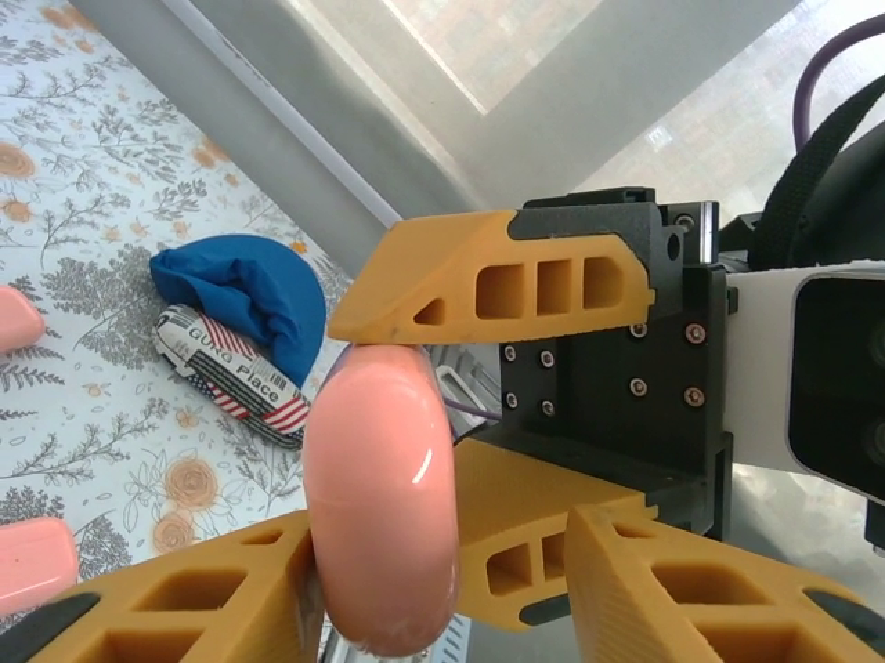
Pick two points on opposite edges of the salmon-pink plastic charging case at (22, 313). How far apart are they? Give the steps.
Actual span ≈ 3.6 cm
Edges: (22, 294), (22, 347)
Apparent span = 347 - 294 = 53 px
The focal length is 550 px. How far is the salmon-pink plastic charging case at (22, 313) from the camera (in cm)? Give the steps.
Depth = focal length * actual span / apparent span = 550 * 3.6 / 53 = 37.4 cm
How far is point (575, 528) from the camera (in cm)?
9.0
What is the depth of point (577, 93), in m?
0.692
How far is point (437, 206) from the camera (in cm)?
78.4
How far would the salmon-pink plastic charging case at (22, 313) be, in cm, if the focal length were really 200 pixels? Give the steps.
Depth = focal length * actual span / apparent span = 200 * 3.6 / 53 = 13.6 cm
